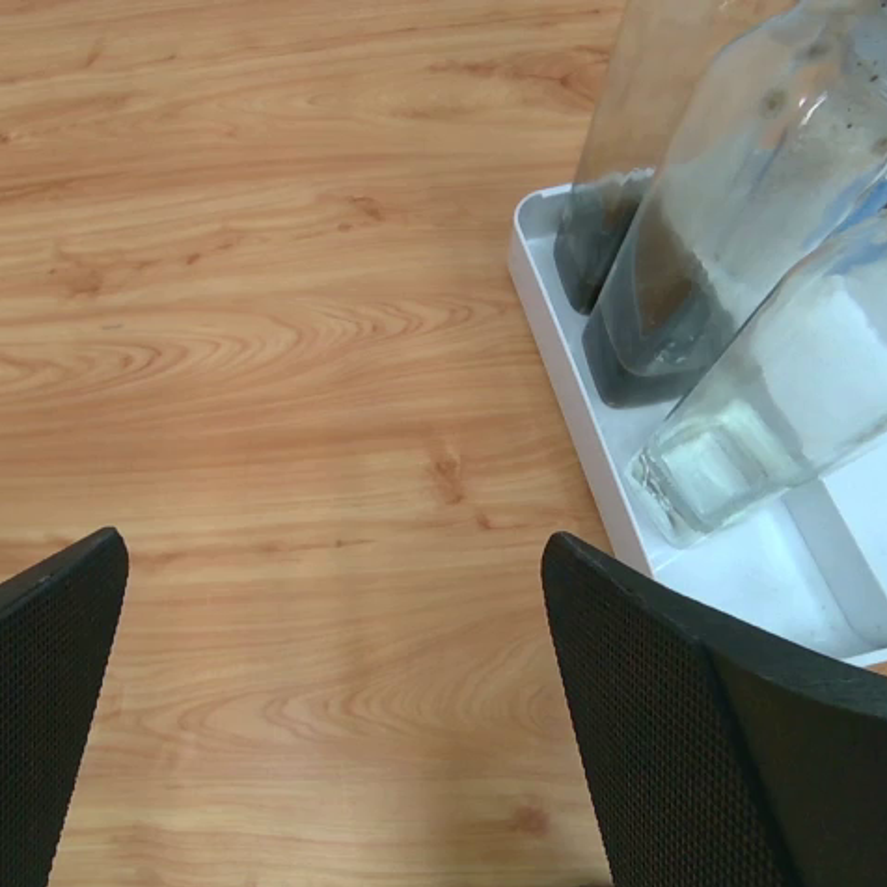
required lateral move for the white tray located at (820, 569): right
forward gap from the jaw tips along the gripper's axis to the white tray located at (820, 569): 0.11 m
